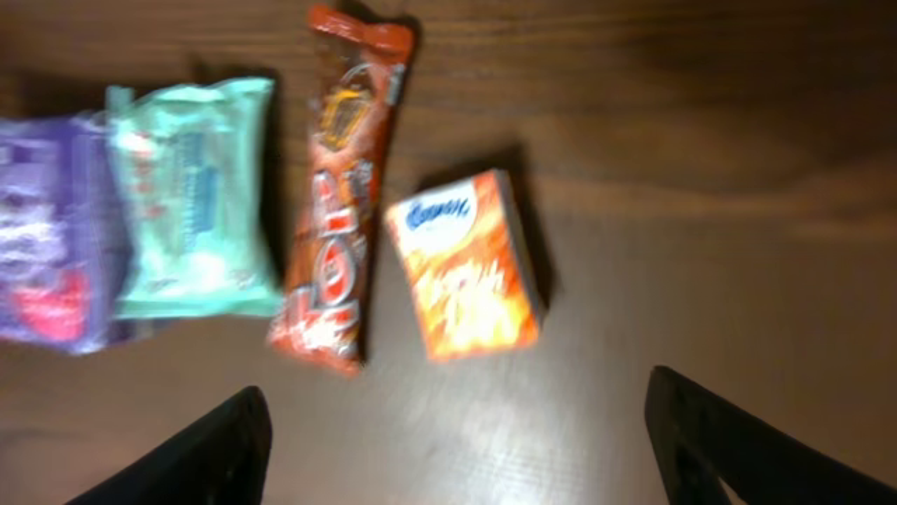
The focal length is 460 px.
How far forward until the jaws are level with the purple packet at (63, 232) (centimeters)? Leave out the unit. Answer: 13.2
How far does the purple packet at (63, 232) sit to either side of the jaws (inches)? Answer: left: 7.4
